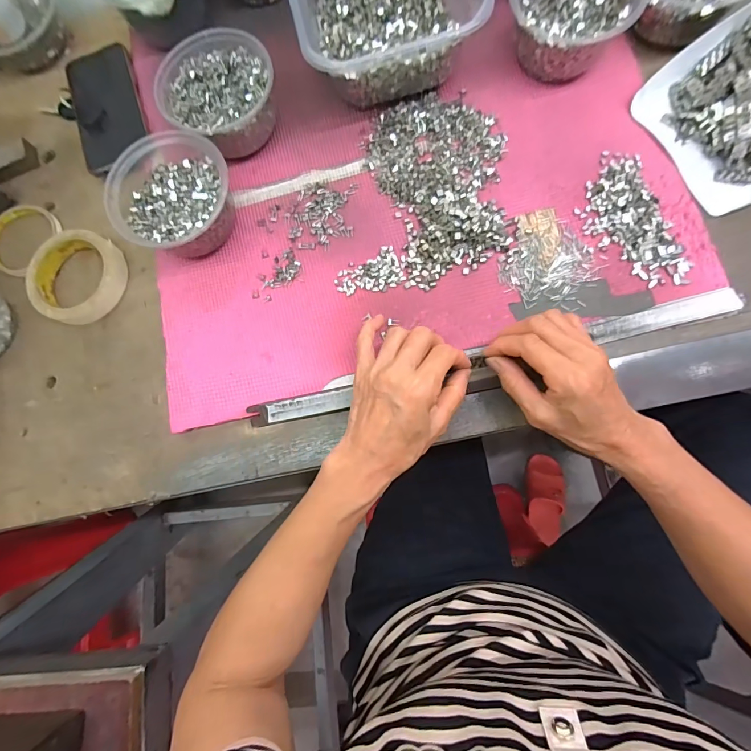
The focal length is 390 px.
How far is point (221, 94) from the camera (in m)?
0.377
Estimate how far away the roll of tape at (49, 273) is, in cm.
41.7
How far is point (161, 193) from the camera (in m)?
0.356
